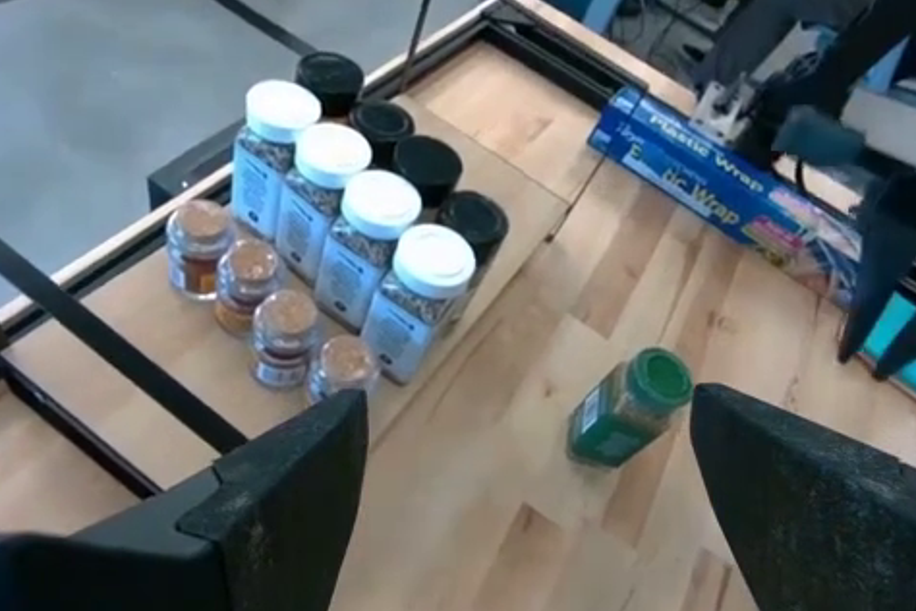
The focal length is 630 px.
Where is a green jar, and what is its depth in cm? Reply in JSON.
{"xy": [623, 414], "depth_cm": 42.0}
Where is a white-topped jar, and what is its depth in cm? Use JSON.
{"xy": [283, 107], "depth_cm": 38.4}
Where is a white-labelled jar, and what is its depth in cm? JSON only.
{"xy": [331, 149], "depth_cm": 37.4}
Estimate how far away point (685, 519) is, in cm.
47.9
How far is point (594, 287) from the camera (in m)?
0.600
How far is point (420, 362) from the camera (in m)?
0.401
